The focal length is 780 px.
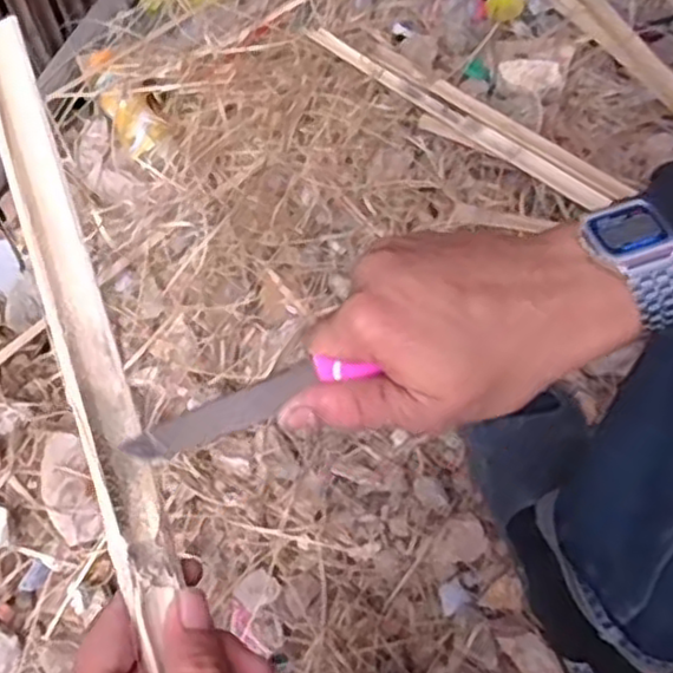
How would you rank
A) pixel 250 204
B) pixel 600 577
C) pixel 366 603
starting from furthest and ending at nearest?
pixel 250 204
pixel 366 603
pixel 600 577

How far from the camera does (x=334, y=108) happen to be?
94.0 centimetres

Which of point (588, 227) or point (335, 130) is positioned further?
point (335, 130)

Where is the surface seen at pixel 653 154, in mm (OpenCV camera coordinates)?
(363, -215, 954)

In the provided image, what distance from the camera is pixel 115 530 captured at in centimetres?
30.6

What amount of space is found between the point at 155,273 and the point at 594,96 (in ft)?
1.904

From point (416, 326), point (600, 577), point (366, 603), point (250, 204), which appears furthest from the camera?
point (250, 204)

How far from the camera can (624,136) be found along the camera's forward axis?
38.26 inches

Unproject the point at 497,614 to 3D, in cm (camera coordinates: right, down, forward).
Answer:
(15.0, 26.5, 80.1)

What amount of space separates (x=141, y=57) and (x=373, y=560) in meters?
0.654

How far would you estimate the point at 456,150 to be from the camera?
0.944 meters

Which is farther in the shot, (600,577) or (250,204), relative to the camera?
(250,204)

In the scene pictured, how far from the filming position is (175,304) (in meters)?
0.872

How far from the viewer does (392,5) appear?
3.256 ft

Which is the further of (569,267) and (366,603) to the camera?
(366,603)

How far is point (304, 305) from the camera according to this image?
0.844 metres

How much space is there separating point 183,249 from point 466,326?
0.614 metres

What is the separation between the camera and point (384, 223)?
911 millimetres

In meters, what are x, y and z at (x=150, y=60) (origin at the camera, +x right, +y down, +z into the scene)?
(-0.234, -0.348, 0.937)

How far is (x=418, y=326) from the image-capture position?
1.088 ft

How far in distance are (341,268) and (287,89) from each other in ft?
0.754

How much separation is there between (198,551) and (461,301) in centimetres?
57.3

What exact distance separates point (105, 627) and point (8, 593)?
53.4cm
